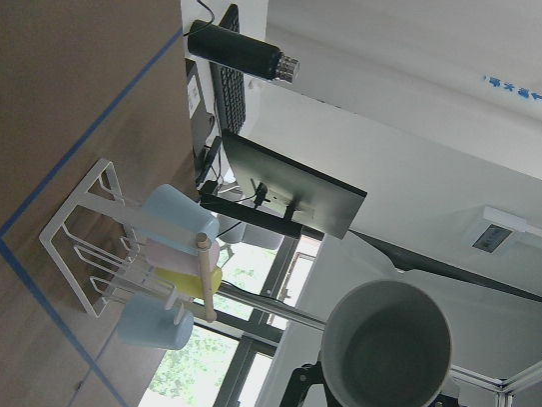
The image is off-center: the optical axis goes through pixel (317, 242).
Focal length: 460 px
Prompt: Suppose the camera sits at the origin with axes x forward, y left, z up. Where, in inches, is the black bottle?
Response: (36.6, 7.7, 15.5)

